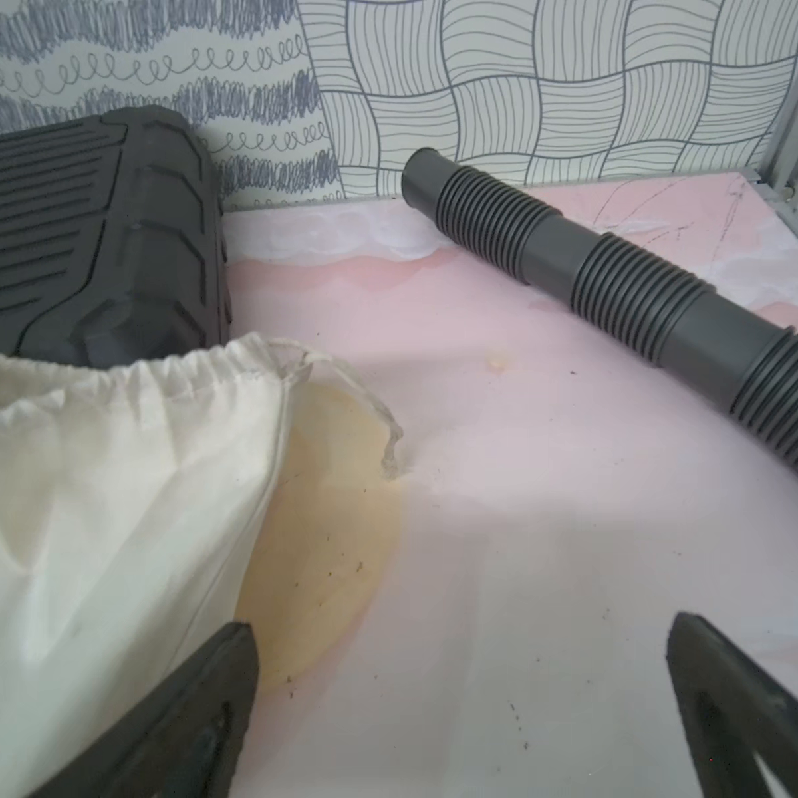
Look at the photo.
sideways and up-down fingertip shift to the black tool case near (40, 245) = Left 8.0 in / up 2.0 in.
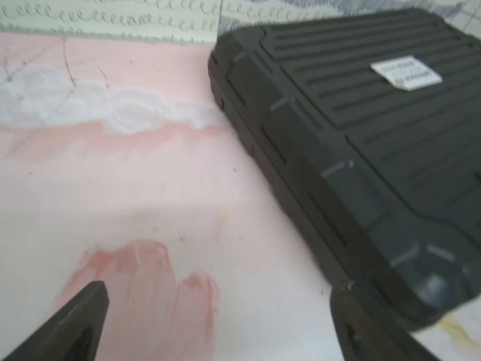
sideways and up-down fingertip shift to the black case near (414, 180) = Right 5.2 in / up 0.0 in.
